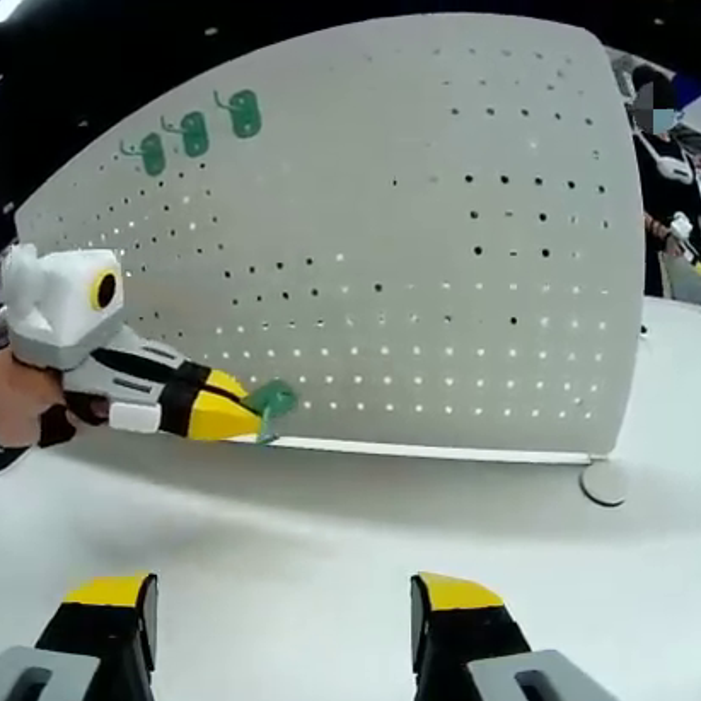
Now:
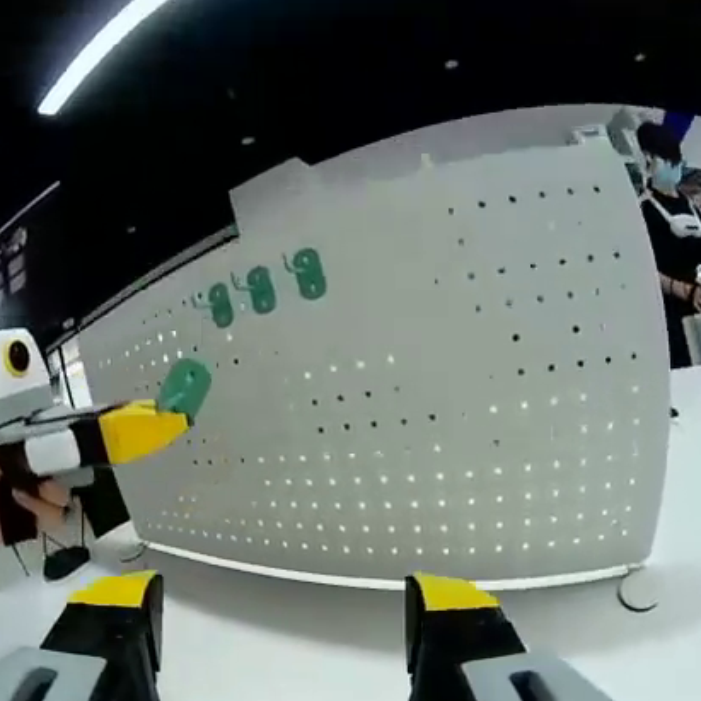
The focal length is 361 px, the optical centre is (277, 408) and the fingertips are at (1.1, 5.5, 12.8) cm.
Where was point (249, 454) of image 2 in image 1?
[185, 324]
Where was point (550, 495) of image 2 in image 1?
[504, 384]
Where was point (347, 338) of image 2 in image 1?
[286, 195]
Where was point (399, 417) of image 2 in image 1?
[341, 285]
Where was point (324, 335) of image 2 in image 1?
[261, 185]
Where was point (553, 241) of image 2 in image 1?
[522, 123]
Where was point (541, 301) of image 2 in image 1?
[505, 181]
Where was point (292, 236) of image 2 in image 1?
[230, 82]
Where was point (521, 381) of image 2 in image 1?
[477, 260]
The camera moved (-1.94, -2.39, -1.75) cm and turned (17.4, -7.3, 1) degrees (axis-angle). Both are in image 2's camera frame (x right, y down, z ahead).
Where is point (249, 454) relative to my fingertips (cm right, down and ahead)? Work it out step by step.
In image 1: (185, 324)
Lens distortion: too large to triangulate
Depth ≈ 38.5 cm
Right of the camera = (x - centre x) × depth / focal length = (249 - 277) × 38.5 / 361 = -3.0 cm
Down from the camera = (y - centre y) × depth / focal length = (454 - 408) × 38.5 / 361 = 4.9 cm
From the fingertips = (right, down, depth) - fingertips = (-3.0, 4.9, 38.5) - (1.1, 5.5, 12.8) = (-4.1, -0.6, 25.7) cm
Would closing now pinch that exact spot? no
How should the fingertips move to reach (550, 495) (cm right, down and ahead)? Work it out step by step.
In image 1: (504, 384)
Lens distortion: too large to triangulate
Depth ≈ 23.1 cm
Right of the camera ≈ 22.6 cm
Down from the camera ≈ 7.3 cm
From the fingertips = (right, down, depth) - fingertips = (22.6, 7.3, 23.1) - (1.1, 5.5, 12.8) = (21.5, 1.8, 10.3) cm
Would closing now pinch that exact spot? no
